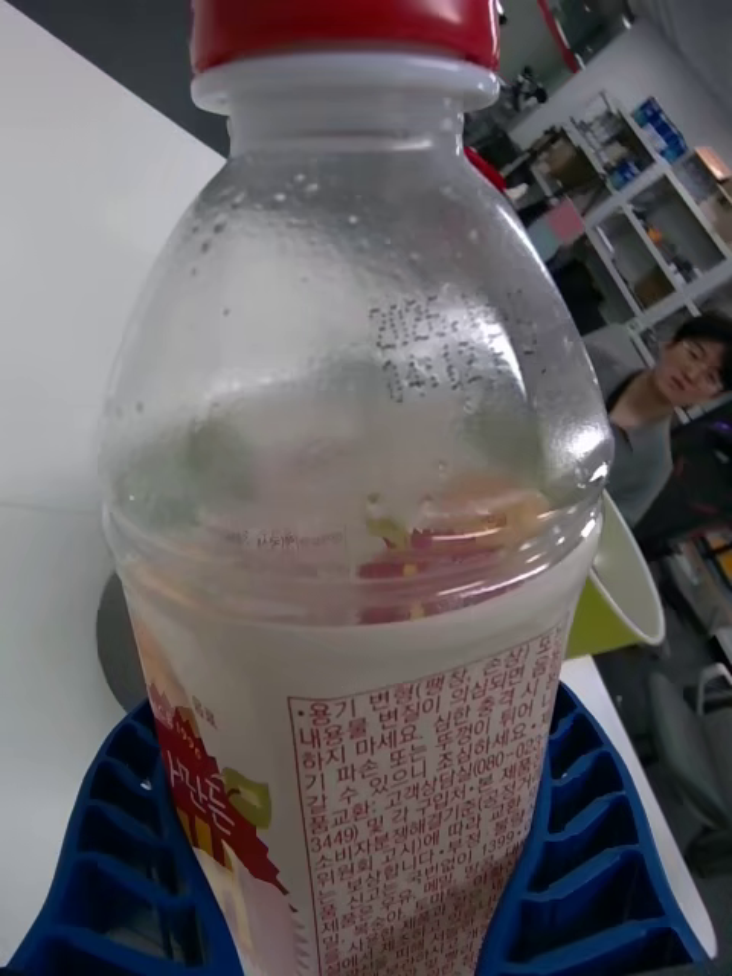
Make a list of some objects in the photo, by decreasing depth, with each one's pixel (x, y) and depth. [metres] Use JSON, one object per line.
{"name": "cardboard box", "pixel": [566, 163], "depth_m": 4.566}
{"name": "cardboard box", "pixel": [654, 285], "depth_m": 4.414}
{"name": "white shelf", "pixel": [685, 295], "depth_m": 4.330}
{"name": "green bowl", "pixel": [619, 604], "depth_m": 0.590}
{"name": "dark gray round object", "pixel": [119, 661], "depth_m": 0.363}

